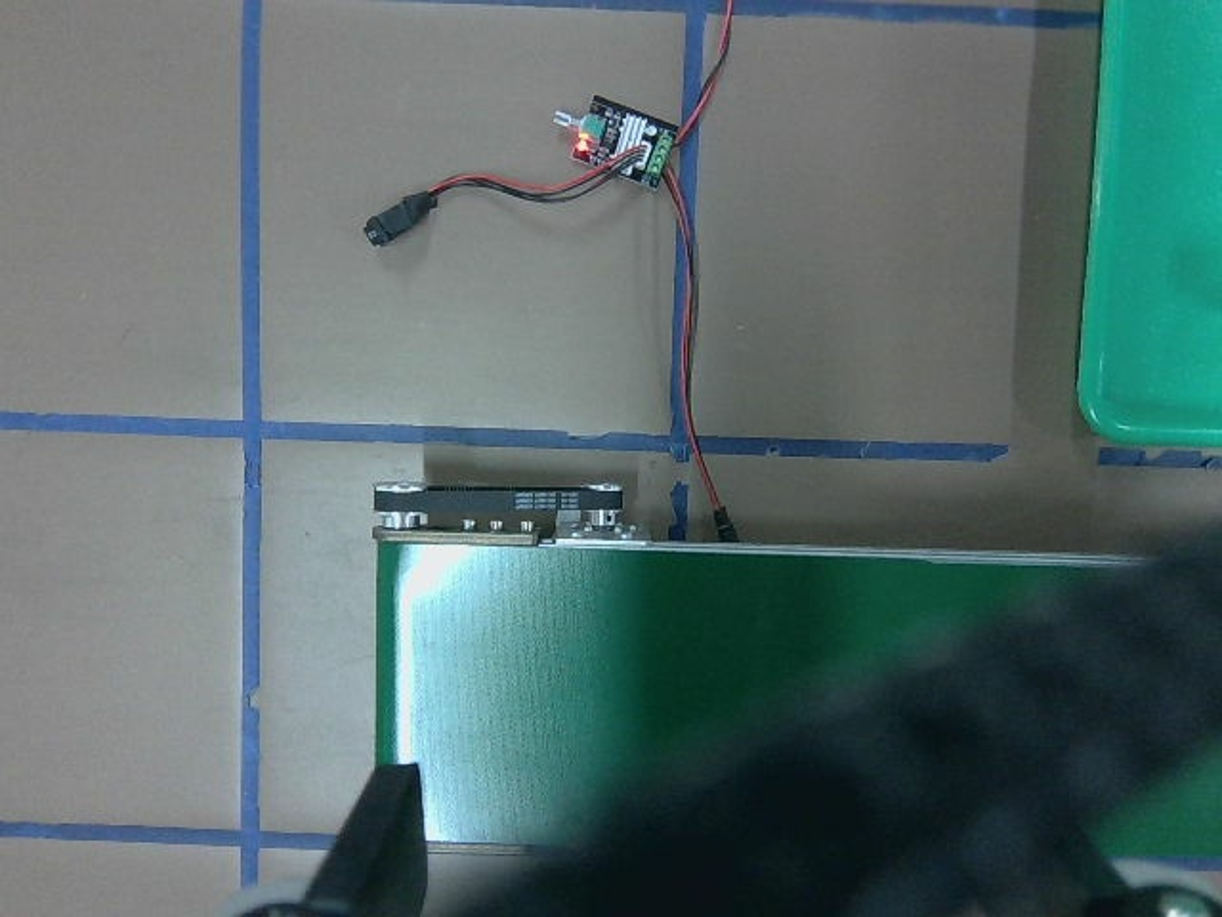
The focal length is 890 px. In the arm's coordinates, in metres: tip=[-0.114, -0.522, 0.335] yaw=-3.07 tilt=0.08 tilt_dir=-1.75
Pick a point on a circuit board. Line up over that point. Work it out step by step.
Circuit board: at (613, 128)
Spot straight below the gripper: (636, 559)
Error right in the picture ~ -0.005 m
Error up in the picture ~ 0.225 m
Picture right, in the arm's axes = (cos(yaw), sin(yaw)) = (cos(-3.07), sin(-3.07)) = (-0.997, -0.072)
Picture up, in the arm's axes = (-sin(yaw), cos(yaw)) = (0.072, -0.997)
Move = error right * picture right + error up * picture up = -0.005 * (-0.997, -0.072) + 0.225 * (0.072, -0.997) = (0.021, -0.224) m
New position = tip + move = (-0.114, -0.522) + (0.021, -0.224) = (-0.093, -0.746) m
Distance to move = sqrt(0.021**2 + (-0.224)**2) = 0.225 m
Lined up already (within 0.02 m)? 0.225 >= 0.02, so no
